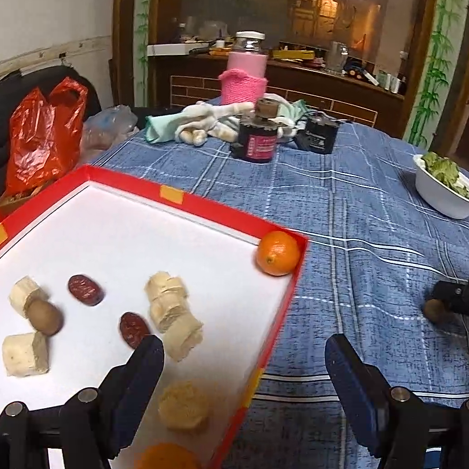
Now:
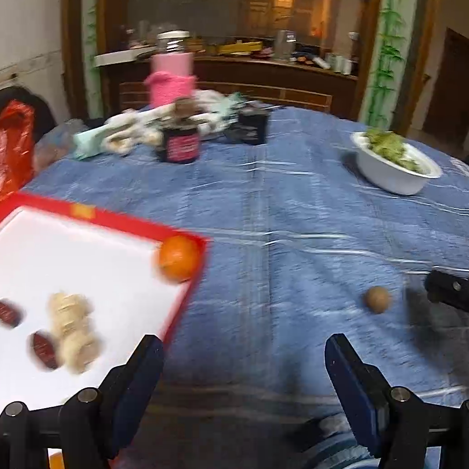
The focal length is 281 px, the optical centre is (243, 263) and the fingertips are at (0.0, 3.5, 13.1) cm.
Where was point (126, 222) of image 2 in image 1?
[220, 211]
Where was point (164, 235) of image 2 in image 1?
[263, 229]
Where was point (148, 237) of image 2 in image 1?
[244, 228]
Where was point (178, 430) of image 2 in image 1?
[280, 417]
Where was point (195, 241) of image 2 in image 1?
[295, 238]
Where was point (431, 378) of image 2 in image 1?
out of view
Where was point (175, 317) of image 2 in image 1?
[278, 309]
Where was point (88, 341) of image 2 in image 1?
[197, 326]
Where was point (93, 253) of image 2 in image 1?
[182, 238]
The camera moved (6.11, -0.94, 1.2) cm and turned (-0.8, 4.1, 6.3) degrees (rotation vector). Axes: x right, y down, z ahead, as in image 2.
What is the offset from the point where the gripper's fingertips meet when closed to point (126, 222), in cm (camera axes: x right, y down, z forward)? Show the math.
In image 1: (220, 211)
Lens distortion: too large to triangulate
Depth by eye ~ 23.2 cm
Right of the camera ~ -10.4 cm
Down from the camera ~ -3.7 cm
Offset = (right, down, depth) - fingertips = (-10.4, -3.7, 23.2) - (0.0, 3.5, 13.1) = (-10.4, -7.2, 10.1) cm
Between the fingers? no
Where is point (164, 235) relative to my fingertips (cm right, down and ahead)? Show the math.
In image 1: (263, 229)
Lens distortion: small
With the camera's turn undone = (263, 229) rotated by (0.8, -4.1, -6.3) degrees = (239, 224)
Parallax in x = 239 - 164 = 75 px
Pixels from centre = 239 - 243 = -4 px
Depth = (focal length * move right - pixels from centre * move ahead) / parallax = (281 * 6.11 - (-4) * 1.2) / 75 = (1716.91 - (-4.8)) / 75 = 1721.71 / 75 = 23.0 cm
Right of the camera ~ -6.7 cm
Down from the camera ~ -2.3 cm
Offset = (right, down, depth) - fingertips = (-6.7, -2.3, 23.0) - (0.0, 3.5, 13.1) = (-6.7, -5.8, 9.9) cm
Between the fingers? no
